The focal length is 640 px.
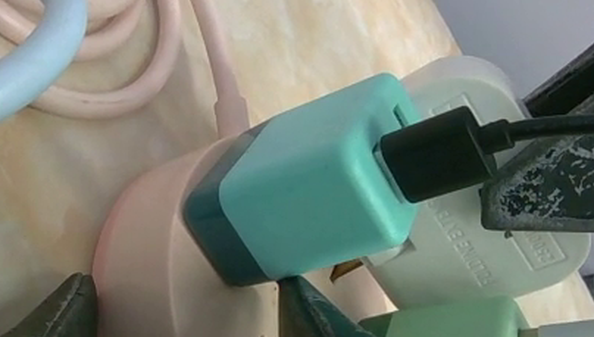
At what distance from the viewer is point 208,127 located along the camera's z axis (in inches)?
8.49

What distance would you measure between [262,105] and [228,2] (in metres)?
0.044

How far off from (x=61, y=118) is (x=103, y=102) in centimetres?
1.6

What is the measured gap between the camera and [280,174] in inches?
5.35

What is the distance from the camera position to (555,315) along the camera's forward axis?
19.57 inches

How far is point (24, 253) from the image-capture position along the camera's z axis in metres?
0.140

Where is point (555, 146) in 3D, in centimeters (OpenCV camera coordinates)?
(5.8, -0.5, 15.8)

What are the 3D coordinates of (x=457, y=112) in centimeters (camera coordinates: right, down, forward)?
(3.0, -1.1, 13.1)

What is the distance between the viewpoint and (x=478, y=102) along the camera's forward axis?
0.172 metres

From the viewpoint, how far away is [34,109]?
0.515ft

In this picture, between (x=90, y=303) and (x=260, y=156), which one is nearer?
(x=90, y=303)

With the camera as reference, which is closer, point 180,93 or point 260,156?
point 260,156

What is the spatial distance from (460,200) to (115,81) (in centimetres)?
10.3

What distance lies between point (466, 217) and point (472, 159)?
0.044 m

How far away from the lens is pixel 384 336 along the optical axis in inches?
7.10

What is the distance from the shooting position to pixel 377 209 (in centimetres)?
13.3

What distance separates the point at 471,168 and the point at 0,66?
3.51 inches

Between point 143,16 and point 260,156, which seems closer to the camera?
point 260,156

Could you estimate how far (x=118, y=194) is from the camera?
0.563 ft

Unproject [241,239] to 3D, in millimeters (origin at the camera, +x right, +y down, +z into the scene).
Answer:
(-13, 16, 144)

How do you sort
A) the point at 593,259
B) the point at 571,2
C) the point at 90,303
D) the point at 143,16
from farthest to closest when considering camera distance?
the point at 593,259 > the point at 571,2 > the point at 143,16 > the point at 90,303

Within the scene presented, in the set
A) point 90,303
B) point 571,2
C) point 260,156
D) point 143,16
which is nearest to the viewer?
point 90,303

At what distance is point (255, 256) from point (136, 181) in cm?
4.4
